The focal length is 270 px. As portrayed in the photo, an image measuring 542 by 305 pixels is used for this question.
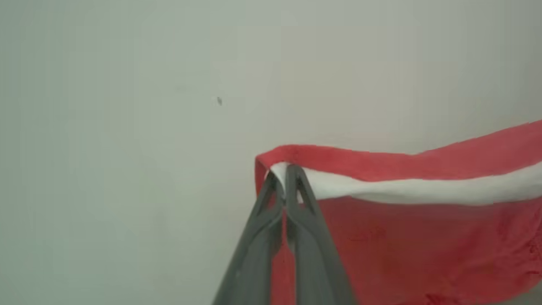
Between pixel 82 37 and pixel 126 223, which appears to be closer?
pixel 82 37

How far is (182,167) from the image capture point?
12.01 inches

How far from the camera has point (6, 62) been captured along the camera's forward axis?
0.765 ft

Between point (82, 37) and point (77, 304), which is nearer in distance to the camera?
point (82, 37)

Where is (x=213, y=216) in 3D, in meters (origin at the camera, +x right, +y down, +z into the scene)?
(-0.071, 0.079, 0.330)

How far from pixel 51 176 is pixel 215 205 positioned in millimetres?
165

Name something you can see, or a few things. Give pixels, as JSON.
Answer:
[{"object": "white band", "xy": [426, 191]}]

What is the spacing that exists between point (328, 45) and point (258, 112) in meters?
0.124

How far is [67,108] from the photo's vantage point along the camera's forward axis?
25.6 cm

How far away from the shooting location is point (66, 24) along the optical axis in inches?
9.60

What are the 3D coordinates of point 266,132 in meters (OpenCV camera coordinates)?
(-0.005, -0.025, 0.333)

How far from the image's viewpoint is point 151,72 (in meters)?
0.276

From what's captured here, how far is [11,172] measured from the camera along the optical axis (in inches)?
9.78

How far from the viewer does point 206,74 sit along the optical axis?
29.5cm

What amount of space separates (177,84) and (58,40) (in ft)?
0.349

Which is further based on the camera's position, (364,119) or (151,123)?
(364,119)

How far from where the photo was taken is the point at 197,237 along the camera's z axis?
32.8 cm

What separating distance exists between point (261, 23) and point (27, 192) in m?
0.292
